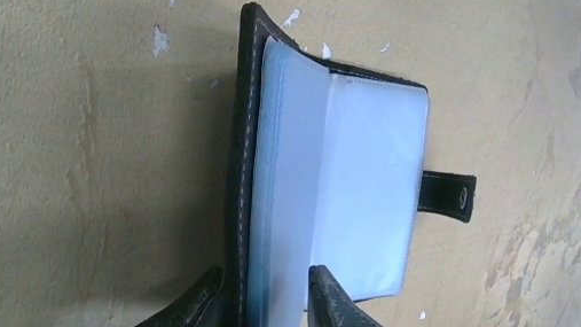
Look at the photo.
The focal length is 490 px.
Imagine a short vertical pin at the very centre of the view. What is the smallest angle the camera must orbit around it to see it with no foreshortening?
48 deg
